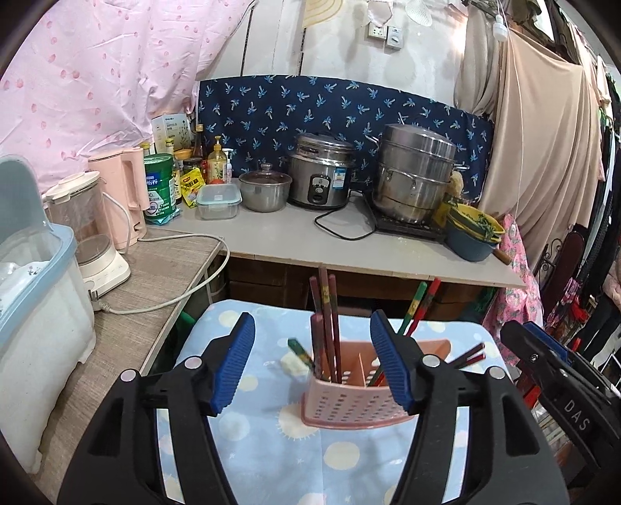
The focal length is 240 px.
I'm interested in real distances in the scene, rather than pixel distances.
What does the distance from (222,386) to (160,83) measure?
100.3 centimetres

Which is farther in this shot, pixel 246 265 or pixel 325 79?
pixel 325 79

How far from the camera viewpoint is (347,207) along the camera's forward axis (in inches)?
37.92

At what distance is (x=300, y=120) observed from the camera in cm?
93.7

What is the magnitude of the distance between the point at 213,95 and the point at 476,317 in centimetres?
157.5

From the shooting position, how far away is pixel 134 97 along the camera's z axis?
492 millimetres

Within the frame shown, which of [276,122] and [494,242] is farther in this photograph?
[276,122]

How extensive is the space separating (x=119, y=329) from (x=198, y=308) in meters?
0.35

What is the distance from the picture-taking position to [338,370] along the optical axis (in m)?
0.27

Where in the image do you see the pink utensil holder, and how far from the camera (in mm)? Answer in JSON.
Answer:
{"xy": [357, 404], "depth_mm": 236}

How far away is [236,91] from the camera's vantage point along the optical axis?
2.821ft

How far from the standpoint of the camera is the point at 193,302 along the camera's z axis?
2.038 feet

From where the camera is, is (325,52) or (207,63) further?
(325,52)

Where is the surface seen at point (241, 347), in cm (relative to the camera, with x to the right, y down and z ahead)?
(-3.1, 4.2, 9.7)

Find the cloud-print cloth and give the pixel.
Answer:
(272,458)

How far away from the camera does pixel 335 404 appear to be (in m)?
0.24

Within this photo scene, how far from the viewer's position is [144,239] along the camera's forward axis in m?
0.52

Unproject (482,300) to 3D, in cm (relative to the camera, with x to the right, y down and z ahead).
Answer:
(74.0, 20.9, 82.8)

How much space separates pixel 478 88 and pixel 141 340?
60.31 inches
